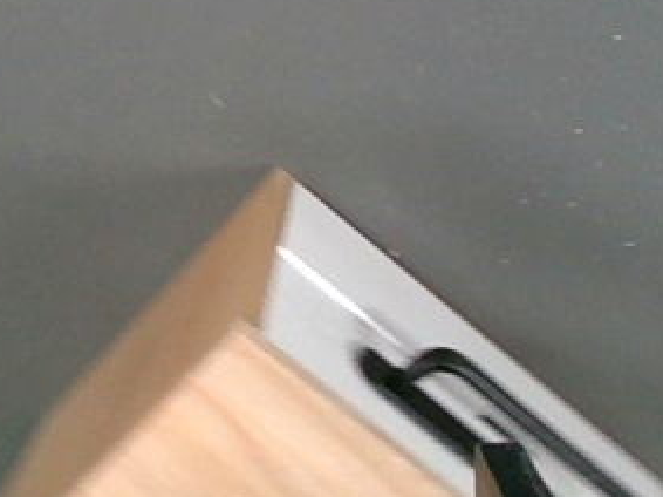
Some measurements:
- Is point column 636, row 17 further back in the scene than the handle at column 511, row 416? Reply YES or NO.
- YES
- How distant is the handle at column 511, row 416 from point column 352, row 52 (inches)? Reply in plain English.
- The handle at column 511, row 416 lies at a distance from point column 352, row 52 of about 8.7 in.
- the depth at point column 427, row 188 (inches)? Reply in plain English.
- Point column 427, row 188 has a depth from the camera of 21.9 in.
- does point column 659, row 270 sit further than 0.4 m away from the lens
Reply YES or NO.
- YES
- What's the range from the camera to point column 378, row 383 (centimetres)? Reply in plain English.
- The distance from the camera to point column 378, row 383 is 41.6 cm.
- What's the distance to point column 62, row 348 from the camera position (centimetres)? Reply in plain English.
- Measured from the camera, point column 62, row 348 is 60.6 cm away.
